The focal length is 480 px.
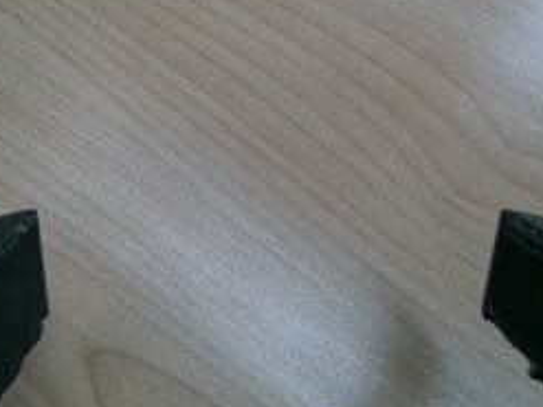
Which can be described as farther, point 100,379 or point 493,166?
point 493,166

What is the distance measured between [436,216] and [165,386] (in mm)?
82

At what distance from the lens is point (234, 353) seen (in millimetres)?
109

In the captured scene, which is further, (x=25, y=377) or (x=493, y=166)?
(x=493, y=166)

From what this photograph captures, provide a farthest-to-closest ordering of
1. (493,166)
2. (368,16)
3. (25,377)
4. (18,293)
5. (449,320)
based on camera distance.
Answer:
(368,16) → (493,166) → (449,320) → (25,377) → (18,293)

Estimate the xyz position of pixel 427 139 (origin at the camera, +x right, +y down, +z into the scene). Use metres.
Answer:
(0.045, -0.019, 0.145)

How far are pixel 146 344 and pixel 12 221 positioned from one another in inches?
1.77

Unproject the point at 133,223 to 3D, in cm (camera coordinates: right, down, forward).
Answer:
(-3.6, 0.5, 12.0)

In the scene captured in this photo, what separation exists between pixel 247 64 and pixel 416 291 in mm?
83

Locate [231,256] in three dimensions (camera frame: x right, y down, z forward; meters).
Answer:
(-0.010, 0.013, 0.120)

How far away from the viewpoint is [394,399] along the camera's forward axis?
0.110m

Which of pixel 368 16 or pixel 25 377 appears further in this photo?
pixel 368 16

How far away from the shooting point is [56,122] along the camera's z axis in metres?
0.130

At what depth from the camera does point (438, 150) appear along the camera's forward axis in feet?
0.472

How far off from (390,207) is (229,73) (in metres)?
0.062

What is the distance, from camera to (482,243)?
0.132 metres

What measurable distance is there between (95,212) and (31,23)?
2.86 inches

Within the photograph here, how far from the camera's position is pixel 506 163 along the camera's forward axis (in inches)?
5.71

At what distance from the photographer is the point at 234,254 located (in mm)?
120

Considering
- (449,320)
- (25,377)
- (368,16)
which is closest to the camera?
(25,377)

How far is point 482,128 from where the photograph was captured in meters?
0.150

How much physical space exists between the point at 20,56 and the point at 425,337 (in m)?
0.139

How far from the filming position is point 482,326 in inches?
4.77
